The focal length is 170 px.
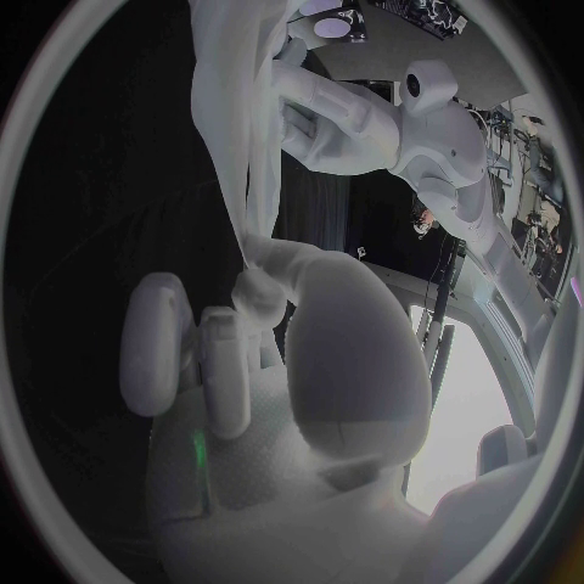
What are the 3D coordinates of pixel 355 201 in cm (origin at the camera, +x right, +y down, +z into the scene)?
(115.0, -121.3, 245.2)

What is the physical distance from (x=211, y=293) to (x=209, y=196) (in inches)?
11.24

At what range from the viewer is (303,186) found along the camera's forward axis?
107.2cm

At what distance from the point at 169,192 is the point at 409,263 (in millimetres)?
3204

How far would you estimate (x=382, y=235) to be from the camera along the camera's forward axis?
247.6cm

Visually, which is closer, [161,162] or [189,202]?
[161,162]

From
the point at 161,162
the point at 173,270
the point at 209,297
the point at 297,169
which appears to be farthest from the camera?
the point at 297,169

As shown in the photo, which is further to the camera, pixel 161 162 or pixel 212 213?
pixel 212 213

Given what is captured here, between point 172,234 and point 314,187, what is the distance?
1.129 meters

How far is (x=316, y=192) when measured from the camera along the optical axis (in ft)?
4.242

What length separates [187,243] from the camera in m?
0.466

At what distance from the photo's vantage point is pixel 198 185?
0.451 metres

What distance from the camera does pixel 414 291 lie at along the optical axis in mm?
2189

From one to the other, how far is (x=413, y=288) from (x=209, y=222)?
2.894 m

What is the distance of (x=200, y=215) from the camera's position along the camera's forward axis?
0.483 meters

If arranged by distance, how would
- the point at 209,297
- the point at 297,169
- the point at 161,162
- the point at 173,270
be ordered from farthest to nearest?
the point at 297,169, the point at 209,297, the point at 173,270, the point at 161,162

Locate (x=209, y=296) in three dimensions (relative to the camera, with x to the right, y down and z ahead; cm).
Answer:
(-29.2, 1.4, 57.8)

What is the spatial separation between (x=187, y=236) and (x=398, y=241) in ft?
9.703

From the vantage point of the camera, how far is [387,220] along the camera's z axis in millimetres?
2307

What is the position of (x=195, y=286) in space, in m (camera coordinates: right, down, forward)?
(-0.318, -0.014, 0.515)

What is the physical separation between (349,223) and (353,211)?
0.200 metres

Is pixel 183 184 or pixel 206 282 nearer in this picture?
pixel 183 184

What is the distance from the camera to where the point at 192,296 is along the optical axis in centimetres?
51.1
